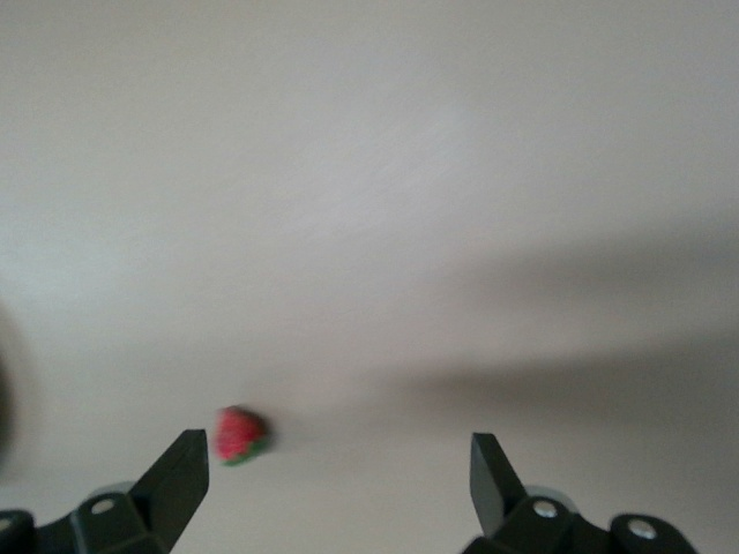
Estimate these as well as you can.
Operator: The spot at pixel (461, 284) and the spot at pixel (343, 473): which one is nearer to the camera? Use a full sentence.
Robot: For the spot at pixel (461, 284) versus the spot at pixel (343, 473), closer to the camera is the spot at pixel (461, 284).
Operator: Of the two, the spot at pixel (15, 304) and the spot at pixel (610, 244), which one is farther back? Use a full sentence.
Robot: Of the spot at pixel (15, 304) and the spot at pixel (610, 244), the one farther from the camera is the spot at pixel (15, 304).
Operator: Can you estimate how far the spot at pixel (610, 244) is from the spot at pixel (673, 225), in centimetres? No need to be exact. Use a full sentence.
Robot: The spot at pixel (673, 225) and the spot at pixel (610, 244) sit about 3 centimetres from each other.
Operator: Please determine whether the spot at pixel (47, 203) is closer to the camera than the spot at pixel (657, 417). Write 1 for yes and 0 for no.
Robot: 0
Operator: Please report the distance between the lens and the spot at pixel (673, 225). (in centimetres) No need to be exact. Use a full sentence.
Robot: In camera coordinates, the spot at pixel (673, 225) has a depth of 21 centimetres.
